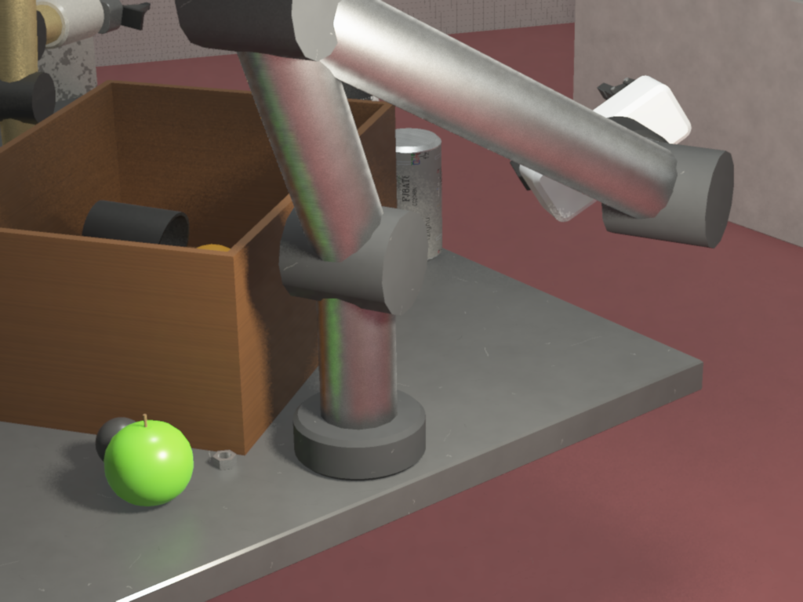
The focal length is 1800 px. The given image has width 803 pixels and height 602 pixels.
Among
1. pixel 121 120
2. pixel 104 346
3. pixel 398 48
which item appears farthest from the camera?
pixel 121 120

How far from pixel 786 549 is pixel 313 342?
1.190 metres

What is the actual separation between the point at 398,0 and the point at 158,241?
3.497 m

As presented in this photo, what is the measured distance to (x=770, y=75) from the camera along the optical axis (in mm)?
3482

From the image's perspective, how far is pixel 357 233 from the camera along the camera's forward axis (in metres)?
1.302

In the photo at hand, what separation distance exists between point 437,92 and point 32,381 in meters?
0.439

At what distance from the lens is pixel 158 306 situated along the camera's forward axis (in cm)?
139.0

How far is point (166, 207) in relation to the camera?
5.949 ft

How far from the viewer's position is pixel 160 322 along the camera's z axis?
139.6cm

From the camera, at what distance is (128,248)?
4.522 ft

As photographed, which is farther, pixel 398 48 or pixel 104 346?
pixel 104 346

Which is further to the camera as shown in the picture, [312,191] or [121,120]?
[121,120]

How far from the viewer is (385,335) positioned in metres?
1.362

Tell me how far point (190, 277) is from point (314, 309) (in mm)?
194

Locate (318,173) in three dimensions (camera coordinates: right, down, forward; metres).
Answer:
(-0.058, -0.089, 1.252)

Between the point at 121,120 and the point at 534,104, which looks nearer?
the point at 534,104

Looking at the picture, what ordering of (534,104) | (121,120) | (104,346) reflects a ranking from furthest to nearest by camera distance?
(121,120)
(104,346)
(534,104)

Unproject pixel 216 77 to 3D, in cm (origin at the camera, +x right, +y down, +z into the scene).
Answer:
(-48.1, -58.1, 468.4)

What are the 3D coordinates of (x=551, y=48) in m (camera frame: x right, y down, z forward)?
(0.408, -0.685, 4.883)

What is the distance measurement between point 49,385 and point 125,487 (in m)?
0.168

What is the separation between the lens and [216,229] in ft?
5.924

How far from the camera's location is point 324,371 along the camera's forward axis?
4.522 feet

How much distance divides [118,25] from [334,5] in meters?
0.859
